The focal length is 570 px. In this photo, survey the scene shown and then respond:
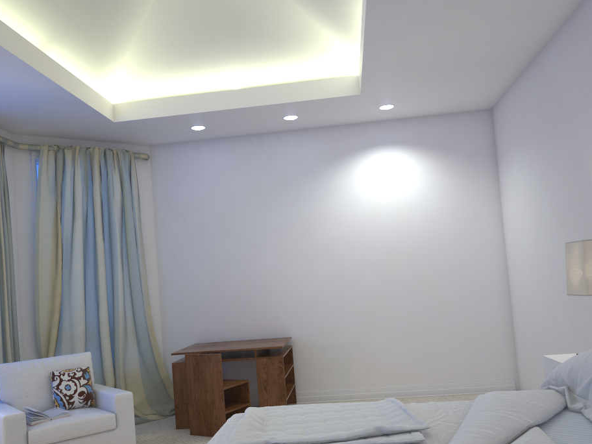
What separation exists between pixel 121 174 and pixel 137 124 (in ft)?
1.96

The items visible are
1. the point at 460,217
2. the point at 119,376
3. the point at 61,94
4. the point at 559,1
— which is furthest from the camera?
the point at 460,217

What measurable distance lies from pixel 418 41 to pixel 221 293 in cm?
284

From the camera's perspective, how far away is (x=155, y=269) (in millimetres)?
5376

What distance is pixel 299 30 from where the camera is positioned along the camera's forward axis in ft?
14.3

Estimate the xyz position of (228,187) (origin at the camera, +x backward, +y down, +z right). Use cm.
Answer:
(-540, -32, -64)

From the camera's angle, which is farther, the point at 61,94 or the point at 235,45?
the point at 235,45

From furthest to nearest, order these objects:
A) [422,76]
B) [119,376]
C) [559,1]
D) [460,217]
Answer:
[460,217] > [119,376] > [422,76] > [559,1]

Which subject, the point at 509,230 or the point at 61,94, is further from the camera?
the point at 509,230

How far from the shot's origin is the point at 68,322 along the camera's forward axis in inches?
187

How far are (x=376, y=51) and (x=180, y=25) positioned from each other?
1.52 metres

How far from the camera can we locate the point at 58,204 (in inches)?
189

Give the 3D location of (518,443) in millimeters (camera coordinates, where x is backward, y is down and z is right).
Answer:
(-1683, 656, 658)

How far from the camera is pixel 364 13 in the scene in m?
3.26

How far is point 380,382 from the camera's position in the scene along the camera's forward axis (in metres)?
5.10

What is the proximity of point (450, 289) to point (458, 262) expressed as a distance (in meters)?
0.25

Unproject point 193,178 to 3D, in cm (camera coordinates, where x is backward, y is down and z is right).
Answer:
(-544, -41, -97)

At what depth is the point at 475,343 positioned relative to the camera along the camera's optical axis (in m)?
5.06

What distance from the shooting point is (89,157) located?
199 inches

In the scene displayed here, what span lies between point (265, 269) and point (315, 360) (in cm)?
95

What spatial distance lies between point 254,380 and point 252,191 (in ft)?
5.75

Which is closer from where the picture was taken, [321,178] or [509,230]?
[509,230]

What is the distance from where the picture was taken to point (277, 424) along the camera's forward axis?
7.07 feet
